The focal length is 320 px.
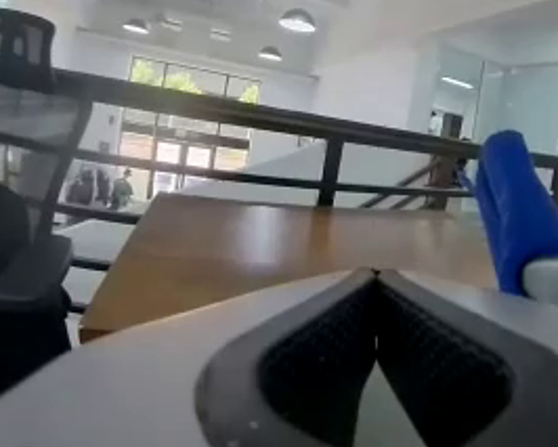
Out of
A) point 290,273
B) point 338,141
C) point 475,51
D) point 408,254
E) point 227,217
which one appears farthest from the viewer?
point 475,51

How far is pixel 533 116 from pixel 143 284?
4597 mm

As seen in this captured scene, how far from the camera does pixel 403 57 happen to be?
3.47m

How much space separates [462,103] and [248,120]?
4029 mm

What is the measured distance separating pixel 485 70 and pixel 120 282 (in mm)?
4906

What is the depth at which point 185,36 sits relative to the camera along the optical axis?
5592 mm

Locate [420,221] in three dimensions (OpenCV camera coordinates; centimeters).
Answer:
(44.7, 1.0, 97.6)

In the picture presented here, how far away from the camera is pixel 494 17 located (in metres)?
1.85

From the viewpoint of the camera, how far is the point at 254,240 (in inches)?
28.18

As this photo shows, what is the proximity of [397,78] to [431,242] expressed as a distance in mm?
3609

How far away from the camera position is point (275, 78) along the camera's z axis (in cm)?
620.6

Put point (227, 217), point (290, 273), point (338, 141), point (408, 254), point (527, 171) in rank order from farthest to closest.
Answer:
point (338, 141)
point (227, 217)
point (408, 254)
point (290, 273)
point (527, 171)

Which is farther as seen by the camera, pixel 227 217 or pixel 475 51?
pixel 475 51

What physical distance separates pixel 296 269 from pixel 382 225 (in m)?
0.40

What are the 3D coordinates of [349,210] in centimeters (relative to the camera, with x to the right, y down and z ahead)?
(21.9, -3.5, 101.2)

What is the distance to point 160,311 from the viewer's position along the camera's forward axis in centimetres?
43.9

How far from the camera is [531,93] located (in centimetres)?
312.5

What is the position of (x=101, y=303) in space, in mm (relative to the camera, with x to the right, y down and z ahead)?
(-230, 111, 427)

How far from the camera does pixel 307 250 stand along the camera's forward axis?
694 millimetres

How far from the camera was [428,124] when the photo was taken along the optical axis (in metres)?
3.56

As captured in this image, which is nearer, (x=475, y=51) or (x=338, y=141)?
(x=338, y=141)

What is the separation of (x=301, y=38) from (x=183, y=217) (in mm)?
6157

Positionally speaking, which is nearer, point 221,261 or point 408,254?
point 221,261
